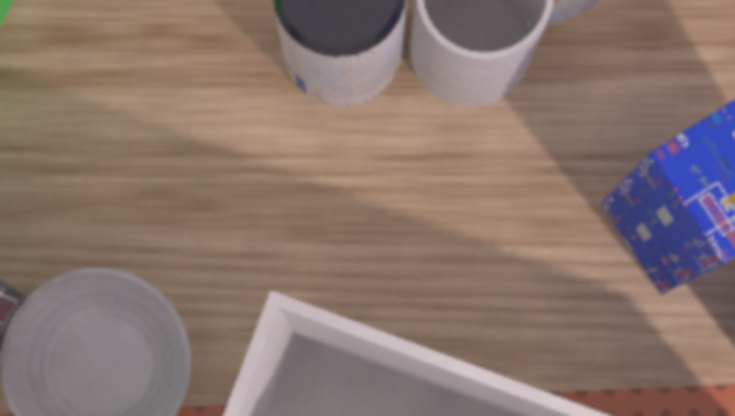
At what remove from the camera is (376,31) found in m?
0.790

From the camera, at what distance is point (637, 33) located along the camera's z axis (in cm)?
91.5

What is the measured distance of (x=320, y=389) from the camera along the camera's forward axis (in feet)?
2.895

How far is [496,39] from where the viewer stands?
2.988 feet

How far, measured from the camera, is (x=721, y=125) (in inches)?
29.47
